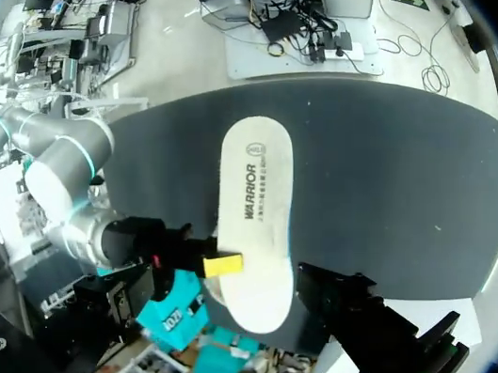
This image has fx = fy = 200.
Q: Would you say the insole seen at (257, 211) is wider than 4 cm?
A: yes
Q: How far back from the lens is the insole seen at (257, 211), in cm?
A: The insole seen at (257, 211) sits about 18.2 cm away.
